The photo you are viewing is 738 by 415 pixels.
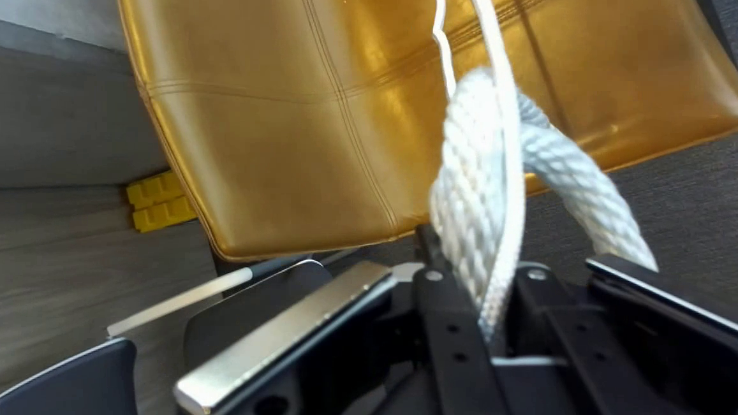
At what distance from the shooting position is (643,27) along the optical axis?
513mm

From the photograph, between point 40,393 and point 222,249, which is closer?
point 222,249

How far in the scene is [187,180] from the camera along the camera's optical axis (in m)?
0.409

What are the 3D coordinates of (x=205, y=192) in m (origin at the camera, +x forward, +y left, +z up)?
(0.412, 0.144, 0.013)

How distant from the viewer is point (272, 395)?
8.9 centimetres

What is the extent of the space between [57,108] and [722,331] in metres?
0.855

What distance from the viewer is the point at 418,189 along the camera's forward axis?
61.1cm

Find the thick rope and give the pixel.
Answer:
(472, 189)

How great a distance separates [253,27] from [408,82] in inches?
8.04

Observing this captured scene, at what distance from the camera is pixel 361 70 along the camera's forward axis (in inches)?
25.02

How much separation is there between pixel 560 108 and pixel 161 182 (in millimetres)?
1102

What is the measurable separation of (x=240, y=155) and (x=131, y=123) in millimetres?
540

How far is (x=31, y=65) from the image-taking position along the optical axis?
1.926 ft

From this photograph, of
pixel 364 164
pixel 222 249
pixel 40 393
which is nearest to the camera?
pixel 222 249

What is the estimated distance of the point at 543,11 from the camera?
552 mm

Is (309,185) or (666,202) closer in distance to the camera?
(309,185)

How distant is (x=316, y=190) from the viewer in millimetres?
529

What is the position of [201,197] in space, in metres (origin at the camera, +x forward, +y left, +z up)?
(0.408, 0.146, 0.008)
